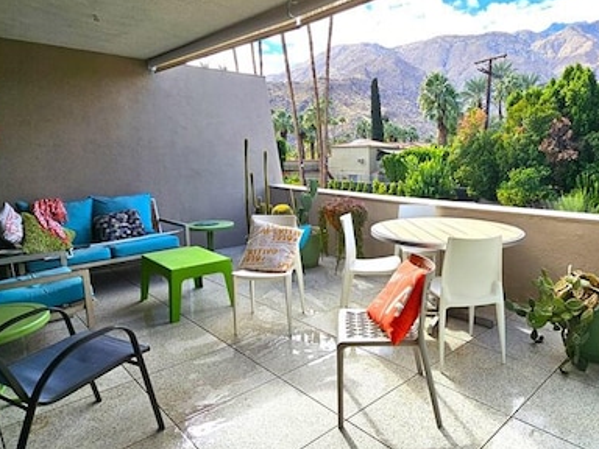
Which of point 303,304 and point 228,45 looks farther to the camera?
point 228,45

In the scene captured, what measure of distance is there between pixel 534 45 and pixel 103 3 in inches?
2765

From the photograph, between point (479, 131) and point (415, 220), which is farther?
point (479, 131)

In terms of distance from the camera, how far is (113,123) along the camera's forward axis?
5.44 meters

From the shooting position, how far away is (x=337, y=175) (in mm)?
24632

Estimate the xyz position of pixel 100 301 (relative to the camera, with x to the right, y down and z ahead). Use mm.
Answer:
(-1882, 768, 4341)

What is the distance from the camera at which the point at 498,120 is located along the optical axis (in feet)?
65.7

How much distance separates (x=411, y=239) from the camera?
270 centimetres

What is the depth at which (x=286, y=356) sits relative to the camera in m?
2.82

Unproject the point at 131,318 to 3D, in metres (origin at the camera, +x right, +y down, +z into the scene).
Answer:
(-1.40, 0.84, 3.80)

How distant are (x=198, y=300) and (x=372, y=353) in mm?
2049

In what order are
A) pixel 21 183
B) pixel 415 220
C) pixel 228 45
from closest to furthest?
1. pixel 415 220
2. pixel 228 45
3. pixel 21 183

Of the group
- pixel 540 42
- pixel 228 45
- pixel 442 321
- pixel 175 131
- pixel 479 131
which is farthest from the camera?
pixel 540 42

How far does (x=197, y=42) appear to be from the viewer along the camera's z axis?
173 inches

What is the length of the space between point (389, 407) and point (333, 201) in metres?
3.21

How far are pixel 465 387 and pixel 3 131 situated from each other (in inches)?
209

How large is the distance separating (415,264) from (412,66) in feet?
221

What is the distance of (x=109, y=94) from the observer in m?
5.38

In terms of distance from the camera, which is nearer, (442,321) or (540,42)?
(442,321)

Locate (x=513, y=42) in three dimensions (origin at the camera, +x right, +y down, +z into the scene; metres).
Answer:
(36.00, -30.38, 56.03)

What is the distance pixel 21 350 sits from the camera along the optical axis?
3398mm

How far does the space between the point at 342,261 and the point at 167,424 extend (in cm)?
299

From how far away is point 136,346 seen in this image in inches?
80.8
